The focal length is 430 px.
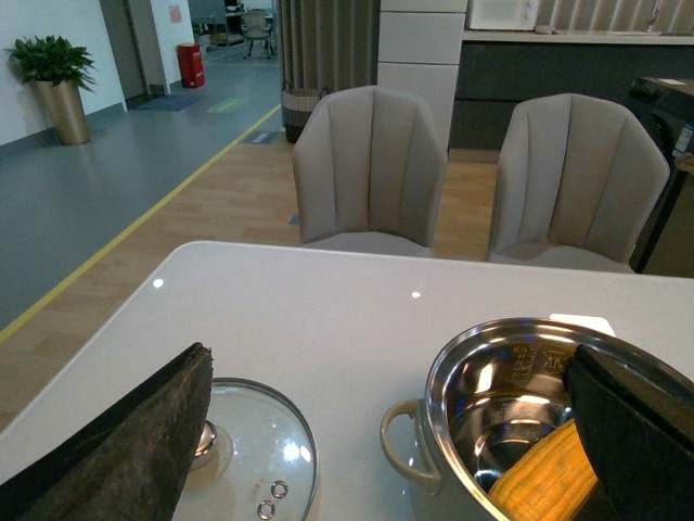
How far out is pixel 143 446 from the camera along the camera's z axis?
0.236ft

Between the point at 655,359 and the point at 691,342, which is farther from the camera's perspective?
the point at 691,342

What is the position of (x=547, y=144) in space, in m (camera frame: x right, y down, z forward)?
(0.627, -0.383, 1.345)

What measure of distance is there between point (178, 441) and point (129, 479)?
1.5cm

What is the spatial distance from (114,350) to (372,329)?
1.225ft

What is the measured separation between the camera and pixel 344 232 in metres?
1.572

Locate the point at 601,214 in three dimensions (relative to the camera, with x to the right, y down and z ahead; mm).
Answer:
(832, -174, 1403)

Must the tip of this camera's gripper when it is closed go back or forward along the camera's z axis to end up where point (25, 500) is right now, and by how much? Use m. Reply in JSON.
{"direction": "back", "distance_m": 0.044}

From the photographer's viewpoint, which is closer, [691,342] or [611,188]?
[691,342]

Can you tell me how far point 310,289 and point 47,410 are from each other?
0.400m

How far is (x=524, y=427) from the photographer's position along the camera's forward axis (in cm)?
43.9

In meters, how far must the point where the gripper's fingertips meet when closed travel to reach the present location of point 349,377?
0.486

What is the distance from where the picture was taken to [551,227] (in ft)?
4.900

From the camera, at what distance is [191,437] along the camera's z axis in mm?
89

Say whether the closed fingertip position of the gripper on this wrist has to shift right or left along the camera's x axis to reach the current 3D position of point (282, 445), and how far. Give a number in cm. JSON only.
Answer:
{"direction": "left", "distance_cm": 7.9}

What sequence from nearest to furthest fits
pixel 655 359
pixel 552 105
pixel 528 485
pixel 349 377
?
1. pixel 528 485
2. pixel 655 359
3. pixel 349 377
4. pixel 552 105

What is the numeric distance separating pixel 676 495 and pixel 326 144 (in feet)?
4.617

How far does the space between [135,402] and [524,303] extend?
2.361 feet

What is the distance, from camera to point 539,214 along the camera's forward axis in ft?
4.772

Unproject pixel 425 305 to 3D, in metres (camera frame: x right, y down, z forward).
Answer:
(0.129, 0.062, 0.707)

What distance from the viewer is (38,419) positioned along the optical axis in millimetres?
510

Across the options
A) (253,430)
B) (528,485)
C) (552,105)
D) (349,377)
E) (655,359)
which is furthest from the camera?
(552,105)

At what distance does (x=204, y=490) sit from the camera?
16.72 inches

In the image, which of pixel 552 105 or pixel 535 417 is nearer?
pixel 535 417

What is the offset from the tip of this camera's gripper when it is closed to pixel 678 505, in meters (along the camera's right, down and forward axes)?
(0.046, 0.018, -0.031)

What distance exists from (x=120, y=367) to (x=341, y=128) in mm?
1036

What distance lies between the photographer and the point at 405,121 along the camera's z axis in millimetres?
1344
